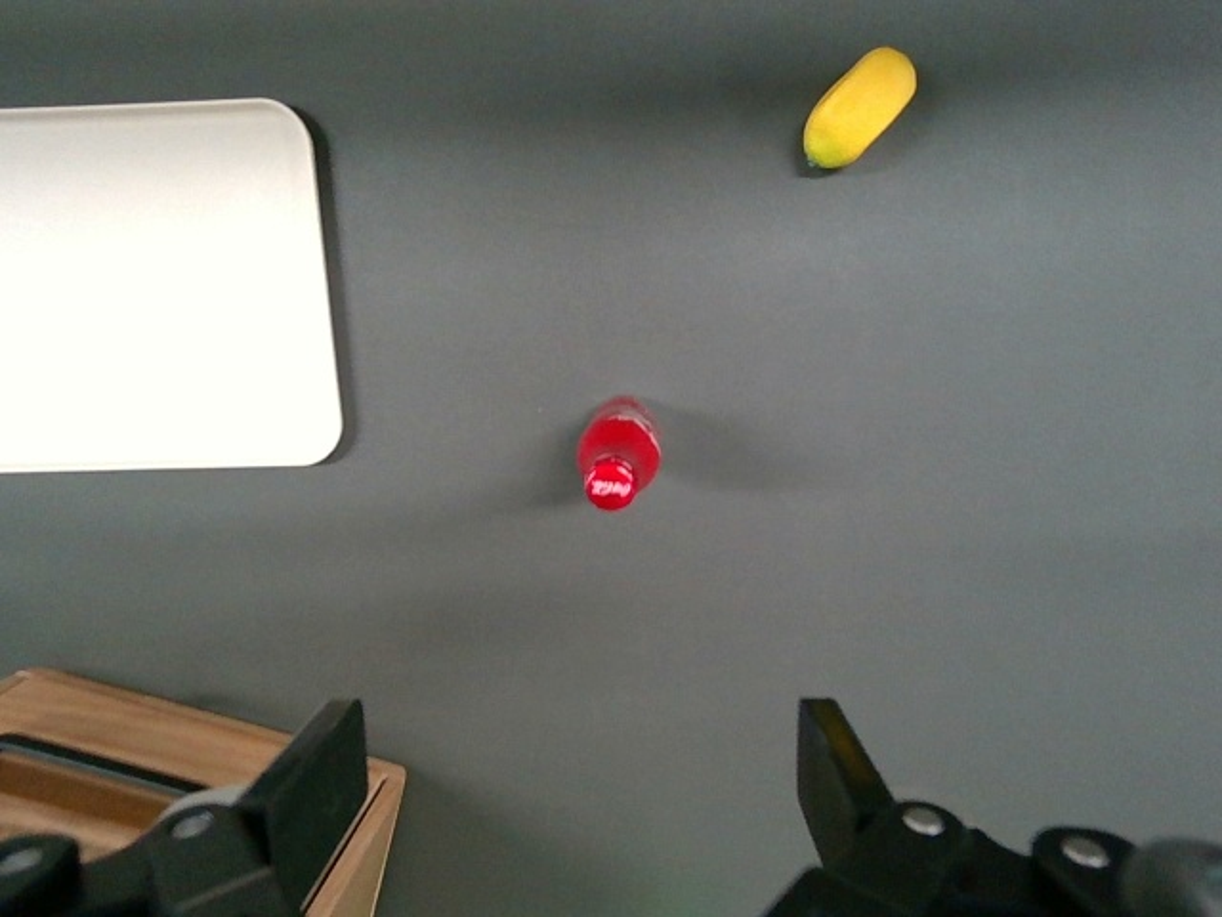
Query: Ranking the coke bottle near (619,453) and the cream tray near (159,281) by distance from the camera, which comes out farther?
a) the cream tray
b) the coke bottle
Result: a
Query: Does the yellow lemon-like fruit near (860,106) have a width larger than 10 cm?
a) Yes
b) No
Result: b
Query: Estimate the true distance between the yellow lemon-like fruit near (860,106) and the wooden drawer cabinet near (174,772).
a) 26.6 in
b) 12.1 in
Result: a
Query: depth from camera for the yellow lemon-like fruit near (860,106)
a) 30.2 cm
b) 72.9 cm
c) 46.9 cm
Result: c
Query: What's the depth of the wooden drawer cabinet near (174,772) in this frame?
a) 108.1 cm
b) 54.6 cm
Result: b
